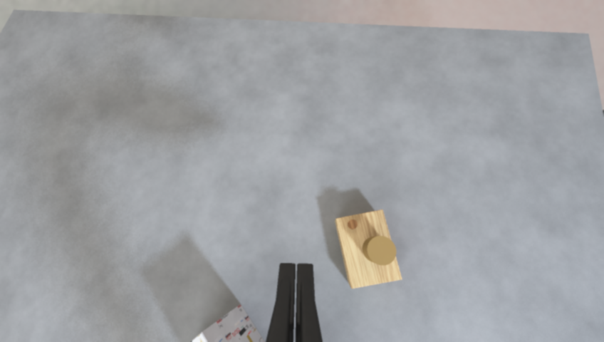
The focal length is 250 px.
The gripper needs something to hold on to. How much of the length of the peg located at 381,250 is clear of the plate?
4 centimeters.

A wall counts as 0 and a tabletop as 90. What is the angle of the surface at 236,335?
0 deg.

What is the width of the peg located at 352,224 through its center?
1 centimeter.

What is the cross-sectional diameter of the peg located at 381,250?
3 centimeters.

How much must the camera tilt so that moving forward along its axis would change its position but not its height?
73 deg.

